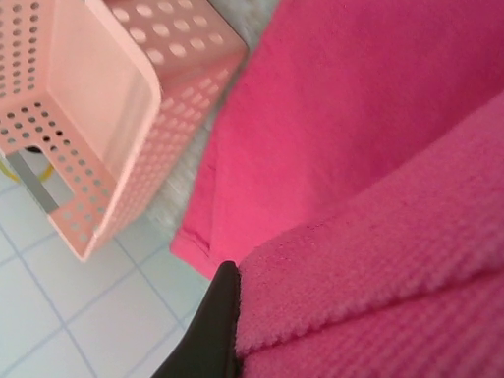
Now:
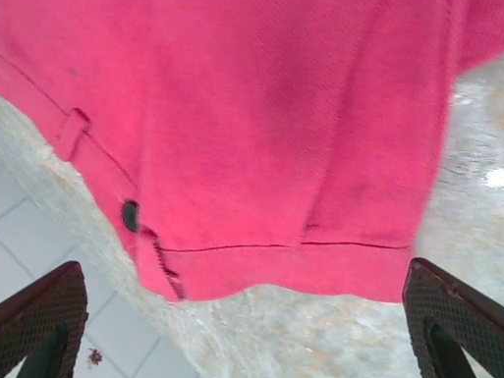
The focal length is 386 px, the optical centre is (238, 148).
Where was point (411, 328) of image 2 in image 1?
on the gripper
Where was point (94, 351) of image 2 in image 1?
out of view
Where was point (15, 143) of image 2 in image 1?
hidden
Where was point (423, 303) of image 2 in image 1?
on the gripper
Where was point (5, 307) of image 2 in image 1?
on the gripper
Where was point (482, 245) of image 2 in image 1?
out of view
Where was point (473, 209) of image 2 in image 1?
out of view
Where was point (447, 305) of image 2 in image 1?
on the gripper
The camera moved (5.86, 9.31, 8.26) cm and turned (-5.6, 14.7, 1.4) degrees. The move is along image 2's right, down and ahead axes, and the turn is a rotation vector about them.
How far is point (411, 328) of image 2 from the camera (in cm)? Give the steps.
In image 1: it moves with the camera, so can't triangulate
Depth by eye ≈ 9.1 cm
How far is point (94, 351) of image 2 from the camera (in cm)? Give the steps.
In image 1: out of view, so can't triangulate
Depth by eye ≈ 37.5 cm
